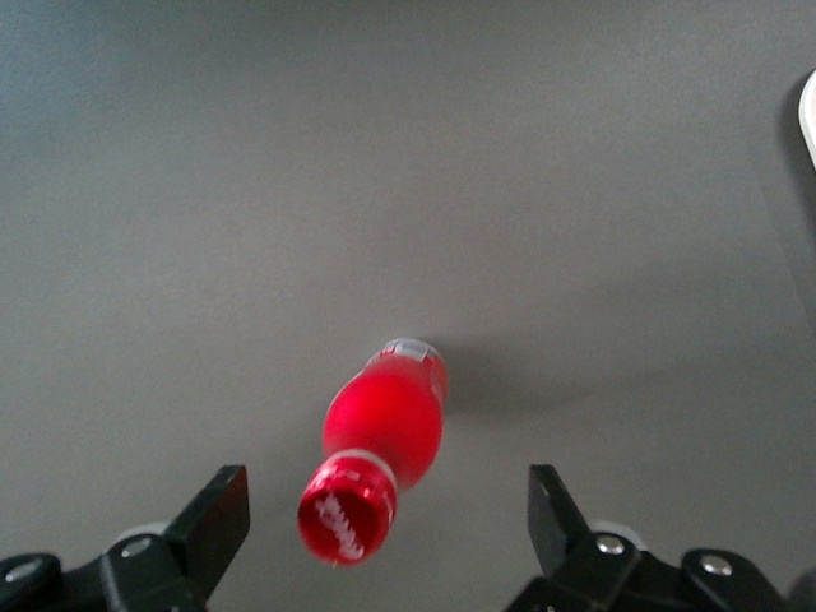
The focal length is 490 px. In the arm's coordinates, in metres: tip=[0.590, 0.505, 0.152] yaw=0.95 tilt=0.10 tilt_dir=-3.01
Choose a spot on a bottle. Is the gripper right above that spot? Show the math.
Bottle: at (384, 417)
Spot straight below the gripper: (382, 475)
Gap right in the picture ≈ -0.002 m
Gap up in the picture ≈ 0.012 m
Picture right, in the arm's axes = (cos(yaw), sin(yaw)) = (cos(0.95), sin(0.95)) = (0.582, 0.813)
Picture up, in the arm's axes = (-sin(yaw), cos(yaw)) = (-0.813, 0.582)
Move = gap right × picture right + gap up × picture up = -0.002 × (0.582, 0.813) + 0.012 × (-0.813, 0.582) = (-0.011, 0.005) m
Goal = tip + move = (0.590, 0.505) + (-0.011, 0.005) = (0.579, 0.510) m
Length of the move = √((-0.011)² + 0.005²) = 0.012 m
Lined up (within 0.02 m)? 0.012 < 0.02, so yes
